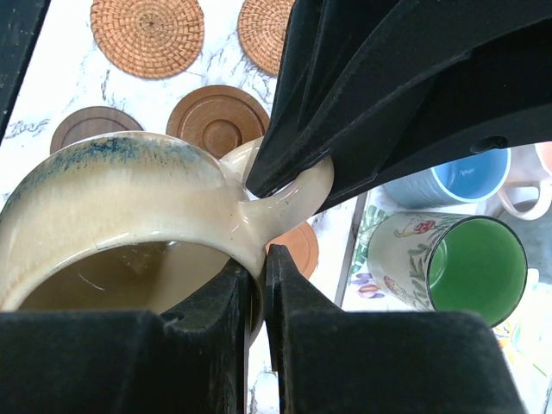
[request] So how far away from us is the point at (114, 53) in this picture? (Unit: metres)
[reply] Roughly 0.328 m.
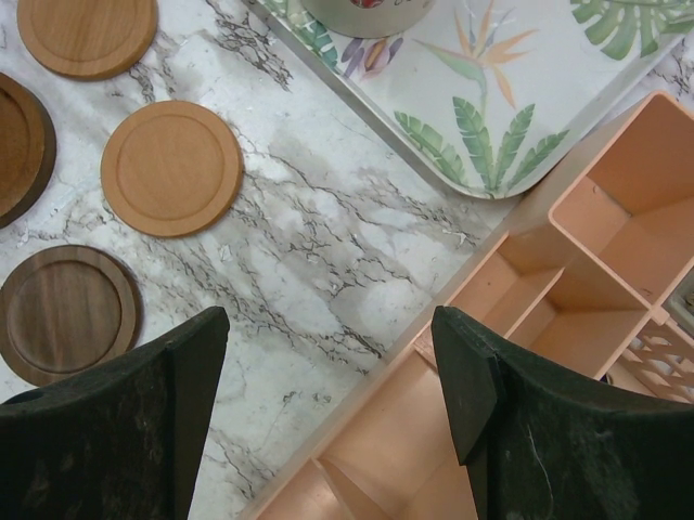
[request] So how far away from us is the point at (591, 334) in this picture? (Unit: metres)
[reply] Roughly 0.211 m.
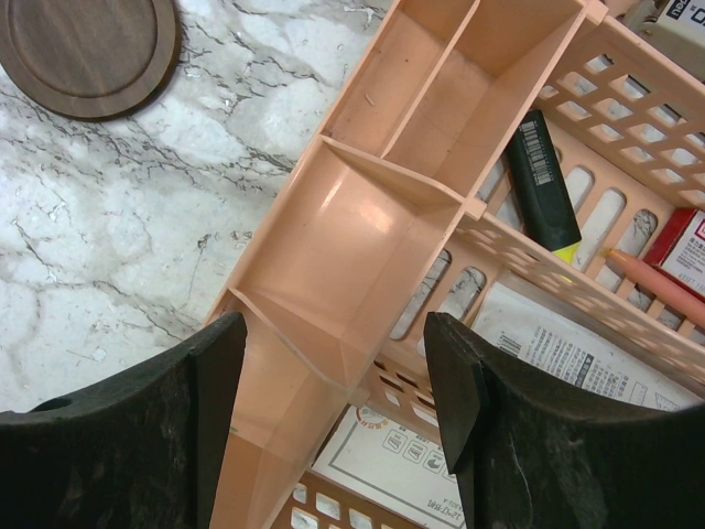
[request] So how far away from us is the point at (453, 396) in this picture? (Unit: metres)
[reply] Roughly 0.111 m.
